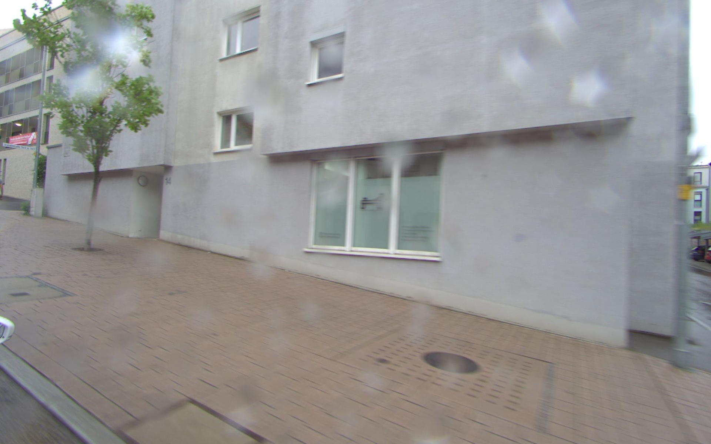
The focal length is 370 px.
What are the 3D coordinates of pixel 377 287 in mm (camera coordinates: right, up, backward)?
(439, -1167, -7944)

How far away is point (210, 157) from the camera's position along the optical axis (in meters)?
11.0

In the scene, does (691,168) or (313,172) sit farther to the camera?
(313,172)

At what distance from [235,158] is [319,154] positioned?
9.89 ft

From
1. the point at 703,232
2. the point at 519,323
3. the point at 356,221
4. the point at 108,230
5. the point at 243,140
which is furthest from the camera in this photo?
the point at 703,232

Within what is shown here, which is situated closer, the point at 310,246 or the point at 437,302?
the point at 437,302

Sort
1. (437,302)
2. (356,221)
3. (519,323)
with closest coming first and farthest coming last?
(519,323) → (437,302) → (356,221)

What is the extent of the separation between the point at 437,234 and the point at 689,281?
3.92m

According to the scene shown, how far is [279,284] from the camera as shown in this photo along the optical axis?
24.9 ft

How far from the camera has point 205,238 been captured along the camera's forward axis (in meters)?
10.9

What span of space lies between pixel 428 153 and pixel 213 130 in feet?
22.4

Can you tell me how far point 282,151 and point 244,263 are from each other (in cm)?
301

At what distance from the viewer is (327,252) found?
28.2 ft

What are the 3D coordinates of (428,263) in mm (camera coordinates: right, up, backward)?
(1442, -616, -7391)

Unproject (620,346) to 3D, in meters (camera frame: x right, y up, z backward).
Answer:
(4.13, -1.73, -5.73)

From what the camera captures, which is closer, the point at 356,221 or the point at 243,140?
the point at 356,221

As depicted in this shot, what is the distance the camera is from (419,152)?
7.74m

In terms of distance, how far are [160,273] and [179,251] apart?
3148mm

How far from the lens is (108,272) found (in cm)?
674

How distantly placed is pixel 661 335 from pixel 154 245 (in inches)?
515

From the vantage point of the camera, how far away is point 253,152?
10074mm

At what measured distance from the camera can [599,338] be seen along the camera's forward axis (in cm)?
590

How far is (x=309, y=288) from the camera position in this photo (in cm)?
756
